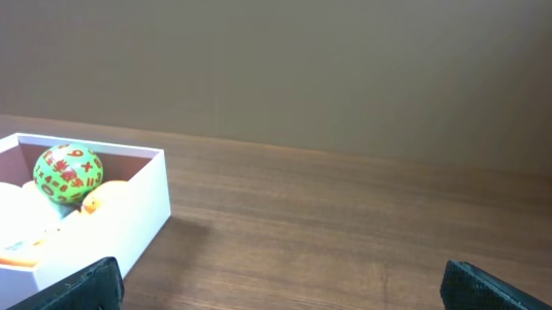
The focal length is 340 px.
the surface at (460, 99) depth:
0.553 metres
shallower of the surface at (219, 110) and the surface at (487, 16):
The surface at (487, 16)
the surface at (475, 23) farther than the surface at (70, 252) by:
0.247 metres
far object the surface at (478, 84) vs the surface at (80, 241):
The surface at (478, 84)
